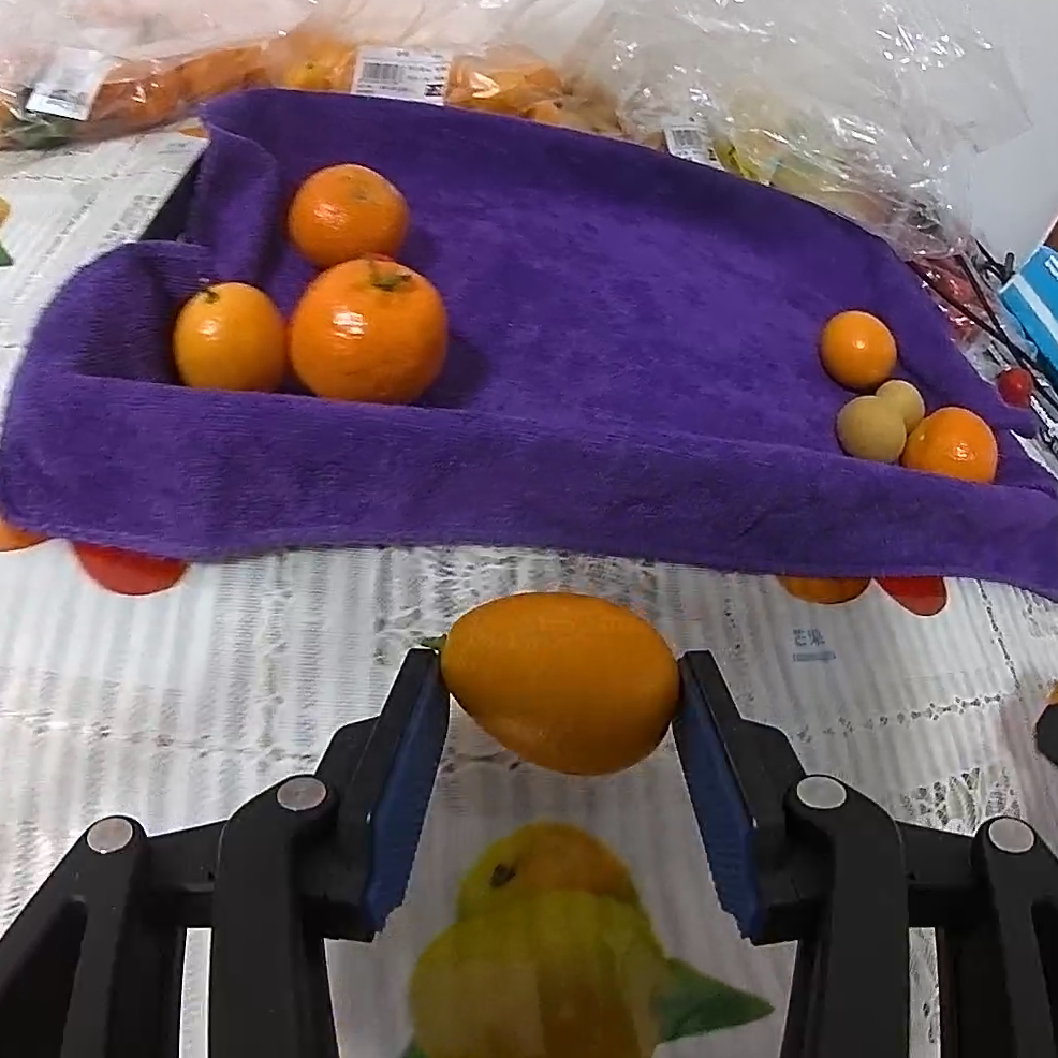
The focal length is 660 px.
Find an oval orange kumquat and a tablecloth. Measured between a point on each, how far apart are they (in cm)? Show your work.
Oval orange kumquat: pixel (560, 681), depth ≈ 10.6 cm
Tablecloth: pixel (34, 722), depth ≈ 10.6 cm
Offset across the image ≈ 11.8 cm
Depth offset = 10.6 − 10.6 = 0.0 cm
Distance = √(offset across the image² + depth offset²) = √(11.8² + 0.0²) = 11.8 cm
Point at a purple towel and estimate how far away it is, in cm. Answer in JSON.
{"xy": [571, 314], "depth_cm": 23.8}
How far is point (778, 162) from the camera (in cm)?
32.0
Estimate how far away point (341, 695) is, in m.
0.137
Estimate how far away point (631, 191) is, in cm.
29.8
